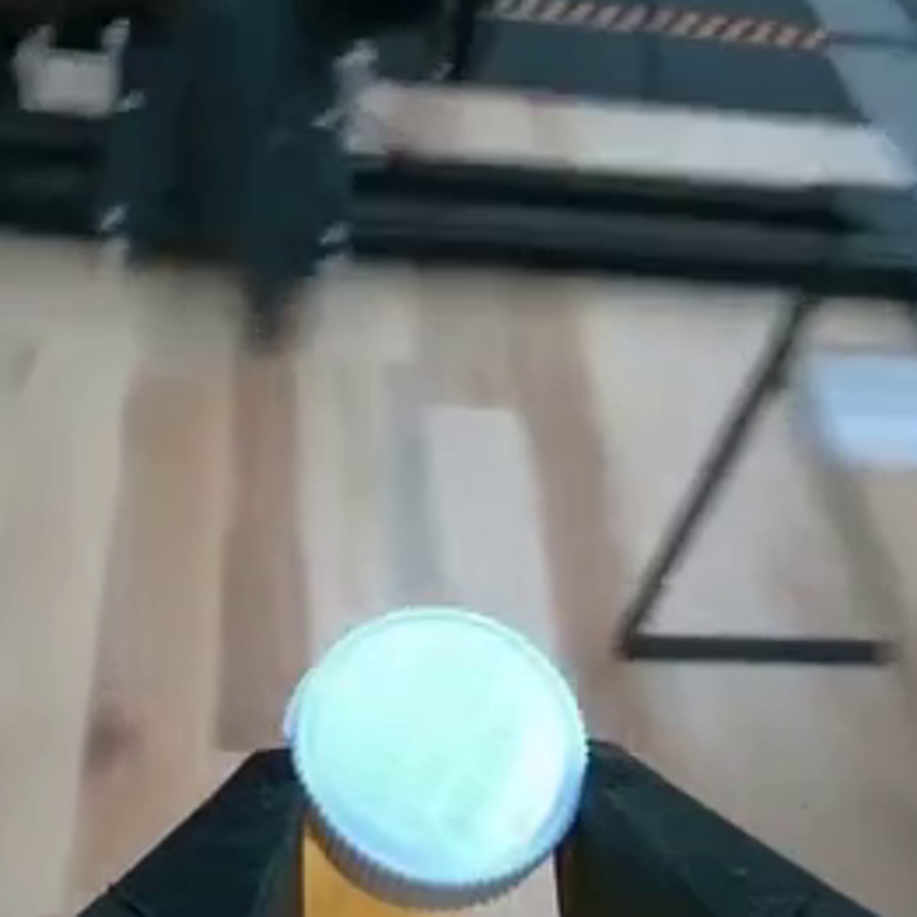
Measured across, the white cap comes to 2.6 centimeters.
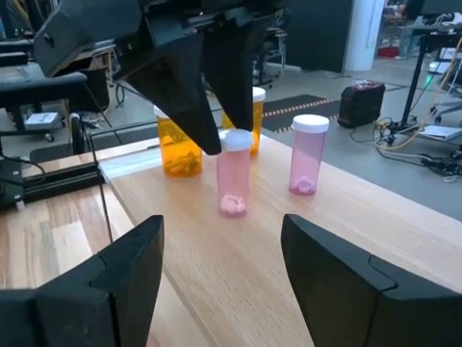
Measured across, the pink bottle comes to 2.3 centimeters.
